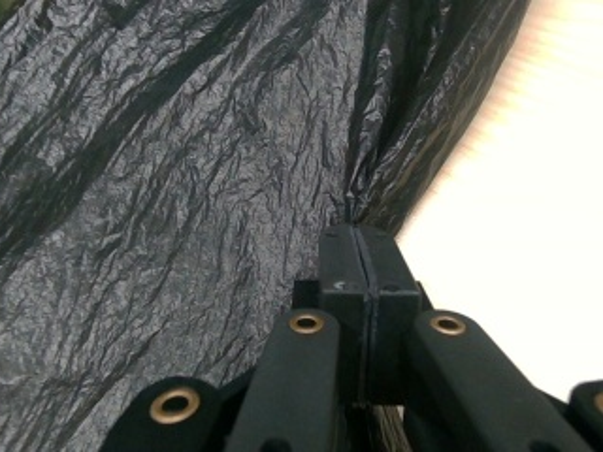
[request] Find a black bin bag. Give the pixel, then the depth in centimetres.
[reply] (146, 189), 13.4 cm
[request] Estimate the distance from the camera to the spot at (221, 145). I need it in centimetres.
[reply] Roughly 14.0 cm from the viewpoint.
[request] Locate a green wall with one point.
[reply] I can't tell, because I don't see any green wall.
